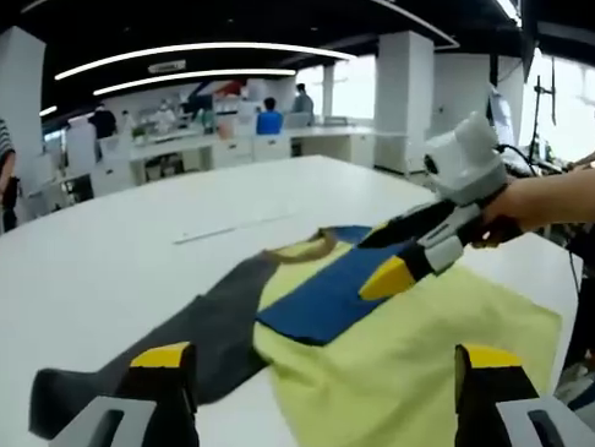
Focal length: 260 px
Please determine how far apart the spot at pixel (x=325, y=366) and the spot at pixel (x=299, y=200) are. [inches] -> Looks like 19.3 in.
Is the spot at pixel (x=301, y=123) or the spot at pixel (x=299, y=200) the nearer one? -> The nearer one is the spot at pixel (x=299, y=200).
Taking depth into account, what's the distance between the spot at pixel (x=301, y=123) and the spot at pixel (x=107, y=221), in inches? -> Around 137.4 in.
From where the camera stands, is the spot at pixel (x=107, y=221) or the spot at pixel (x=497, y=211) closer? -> That's the spot at pixel (x=497, y=211).
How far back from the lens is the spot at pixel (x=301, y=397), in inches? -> Close to 7.5 in.
